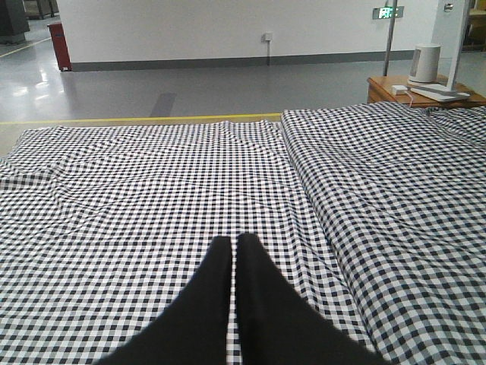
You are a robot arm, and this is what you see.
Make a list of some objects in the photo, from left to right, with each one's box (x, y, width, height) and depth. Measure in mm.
1. black and white checkered tablecloth: [0, 122, 373, 242], 900 mm
2. black and white checkered tablecloth: [282, 103, 204, 261], 862 mm
3. wooden table: [368, 75, 118, 34], 1954 mm
4. white cylindrical device: [409, 43, 31, 40], 1886 mm

